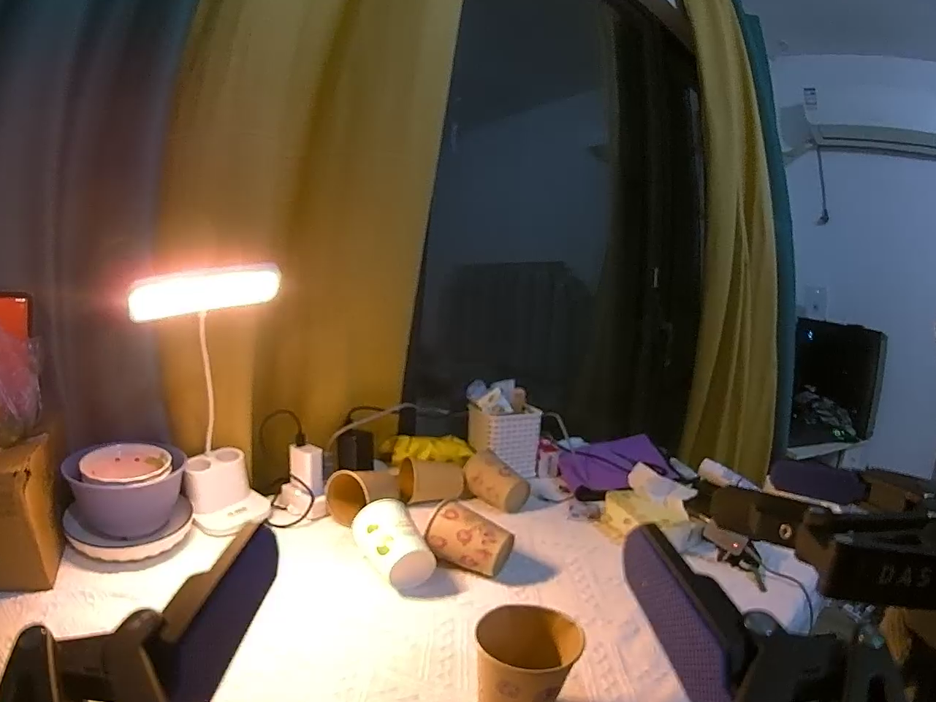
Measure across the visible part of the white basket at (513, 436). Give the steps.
Real size ≈ 11.7 cm
Edges: (469, 437), (538, 441)
Apparent size = √((538 − 469)² + (441 − 437)²) = 69 px
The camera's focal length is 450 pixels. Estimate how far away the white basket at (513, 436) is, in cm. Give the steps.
Distance = focal length × real size / apparent size = 450 × 11.7 / 69 = 76.3 cm
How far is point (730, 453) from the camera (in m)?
1.107
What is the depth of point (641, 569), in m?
0.100
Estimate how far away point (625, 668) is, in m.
0.316
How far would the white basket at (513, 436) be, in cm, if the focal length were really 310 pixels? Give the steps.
Distance = focal length × real size / apparent size = 310 × 11.7 / 69 = 52.6 cm
